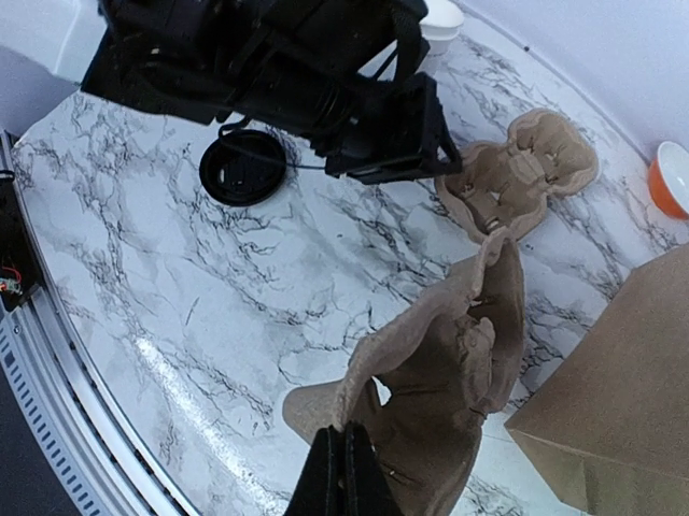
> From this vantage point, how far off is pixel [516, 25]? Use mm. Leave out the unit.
475
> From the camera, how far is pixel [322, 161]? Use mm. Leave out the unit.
387
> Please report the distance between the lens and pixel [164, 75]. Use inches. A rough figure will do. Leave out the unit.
6
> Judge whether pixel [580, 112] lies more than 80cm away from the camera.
No
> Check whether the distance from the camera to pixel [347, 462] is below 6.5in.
Yes
